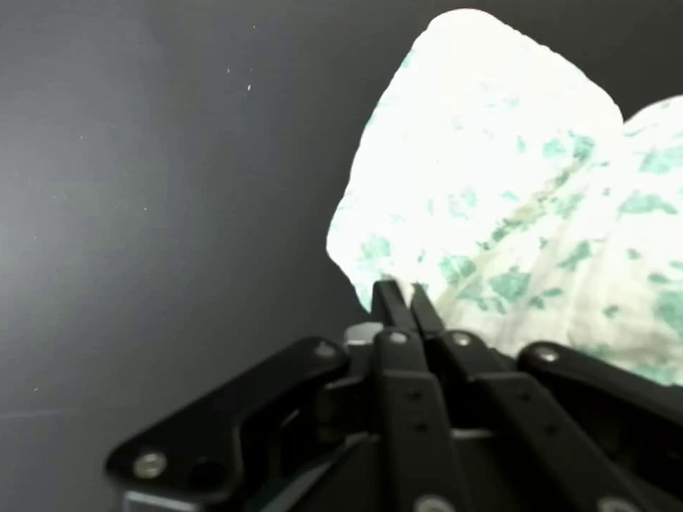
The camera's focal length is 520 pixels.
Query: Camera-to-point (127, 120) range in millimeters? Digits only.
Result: 270
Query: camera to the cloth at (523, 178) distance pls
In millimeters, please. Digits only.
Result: 179
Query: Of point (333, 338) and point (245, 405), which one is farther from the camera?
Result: point (333, 338)
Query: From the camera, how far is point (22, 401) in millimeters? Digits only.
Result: 337
